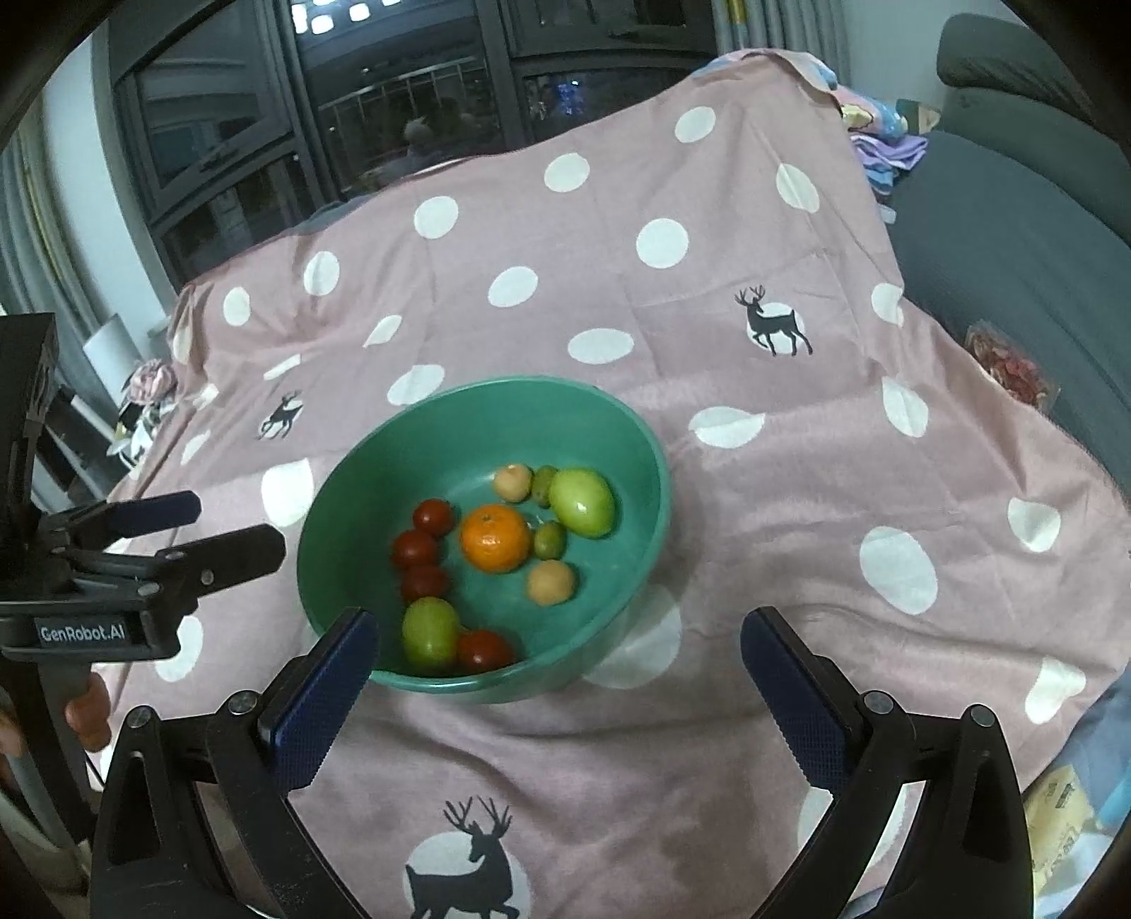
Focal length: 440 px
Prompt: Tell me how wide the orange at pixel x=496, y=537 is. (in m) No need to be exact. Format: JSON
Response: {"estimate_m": 0.04}

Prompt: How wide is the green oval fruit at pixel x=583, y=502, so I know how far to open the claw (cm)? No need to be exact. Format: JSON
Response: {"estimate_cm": 4}

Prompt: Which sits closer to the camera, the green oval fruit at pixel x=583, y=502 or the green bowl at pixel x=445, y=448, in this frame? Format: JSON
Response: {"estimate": "green oval fruit"}

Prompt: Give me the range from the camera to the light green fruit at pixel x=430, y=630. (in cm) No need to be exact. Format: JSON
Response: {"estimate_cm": 22}

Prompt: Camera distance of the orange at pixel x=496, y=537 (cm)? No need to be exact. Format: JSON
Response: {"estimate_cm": 25}

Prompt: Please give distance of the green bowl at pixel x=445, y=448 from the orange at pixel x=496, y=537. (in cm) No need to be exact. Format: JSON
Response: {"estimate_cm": 9}

